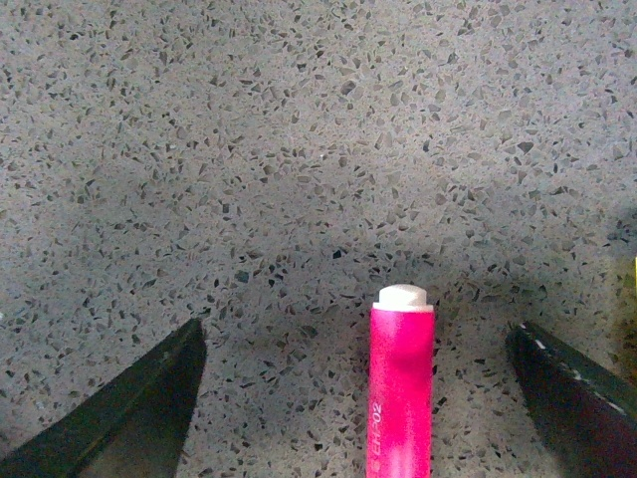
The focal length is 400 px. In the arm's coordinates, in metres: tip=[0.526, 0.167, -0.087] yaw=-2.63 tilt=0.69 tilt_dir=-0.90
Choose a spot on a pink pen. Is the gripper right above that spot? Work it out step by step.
Pink pen: at (399, 420)
Going straight down, the gripper lands at: (350, 332)
Gap right in the image ≈ 0.012 m
Gap up in the image ≈ -0.018 m
Image right, in the arm's axes = (cos(yaw), sin(yaw)) = (cos(-2.63), sin(-2.63)) = (-0.872, -0.490)
Image up, in the arm's axes = (-sin(yaw), cos(yaw)) = (0.490, -0.872)
Move = gap right × image right + gap up × image up = 0.012 × (-0.872, -0.490) + (-0.018) × (0.490, -0.872) = (-0.019, 0.010) m
Target = tip + move = (0.526, 0.167) + (-0.019, 0.010) = (0.507, 0.177) m
Length of the move = √((-0.019)² + 0.010²) = 0.021 m
Lined up (within 0.02 m)? 0.021 ≥ 0.02, so no
